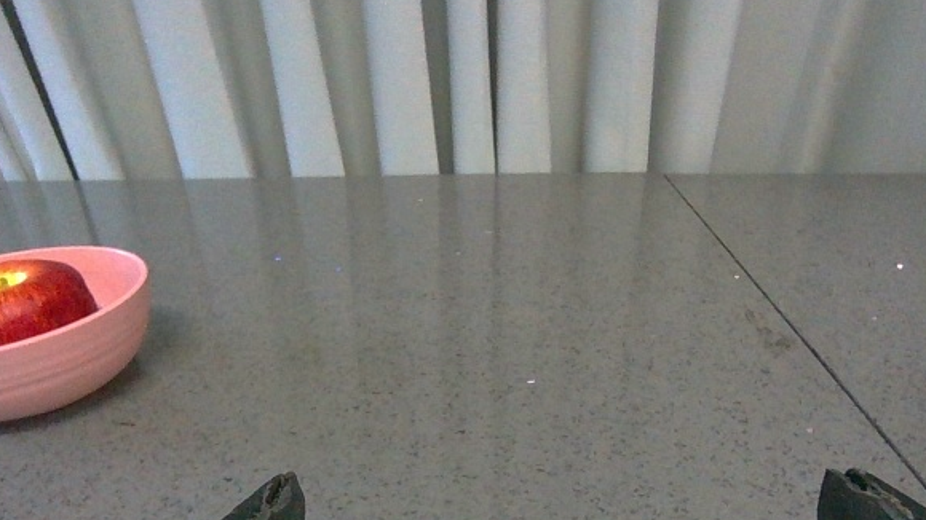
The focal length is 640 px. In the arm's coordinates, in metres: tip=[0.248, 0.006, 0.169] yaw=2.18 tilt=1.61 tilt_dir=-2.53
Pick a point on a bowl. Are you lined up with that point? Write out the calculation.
Bowl: pixel (48, 354)
Spot straight below the gripper: below the image
Error right in the image ≈ -0.212 m
Error up in the image ≈ 0.172 m
Image right, in the arm's axes = (cos(yaw), sin(yaw)) = (cos(2.18), sin(2.18)) = (-0.572, 0.820)
Image up, in the arm's axes = (-sin(yaw), cos(yaw)) = (-0.820, -0.572)
Move = error right × image right + error up × image up = -0.212 × (-0.572, 0.820) + 0.172 × (-0.820, -0.572) = (-0.020, -0.272) m
Target = tip + move = (0.248, 0.006) + (-0.020, -0.272) = (0.228, -0.266) m
Length of the move = √((-0.020)² + (-0.272)²) = 0.273 m
Lined up (within 0.02 m)? 0.273 ≥ 0.02, so no
